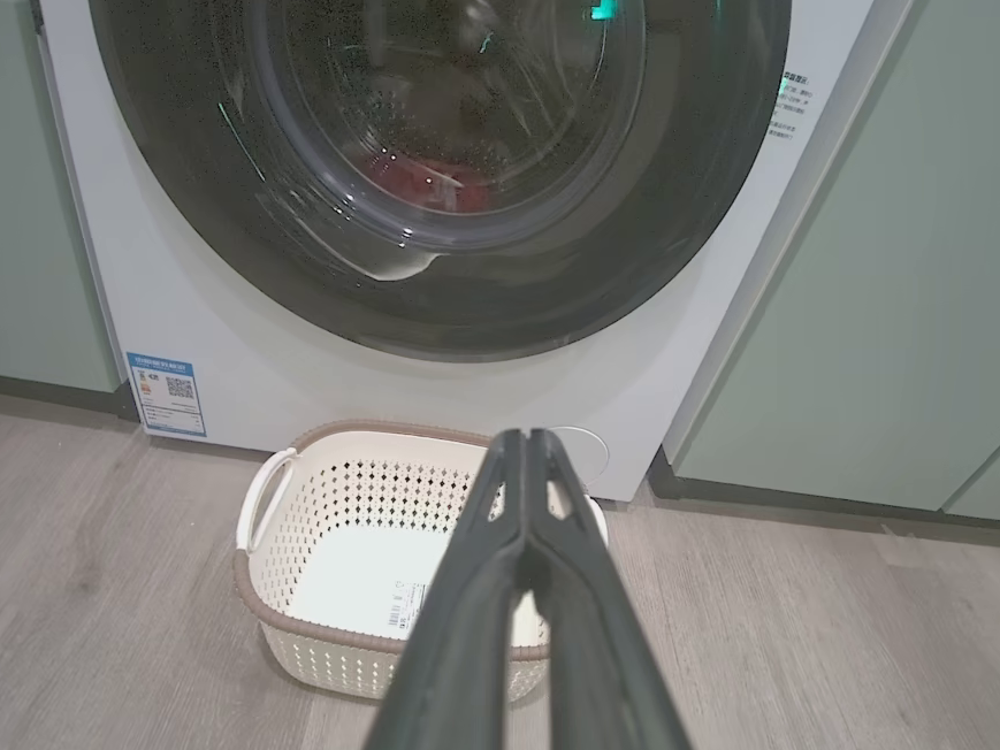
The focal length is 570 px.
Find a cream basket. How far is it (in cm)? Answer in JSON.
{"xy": [373, 479], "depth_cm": 62.0}
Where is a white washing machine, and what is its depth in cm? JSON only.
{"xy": [429, 180], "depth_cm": 50.8}
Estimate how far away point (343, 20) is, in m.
0.427
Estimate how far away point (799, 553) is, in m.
0.787
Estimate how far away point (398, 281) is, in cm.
51.0
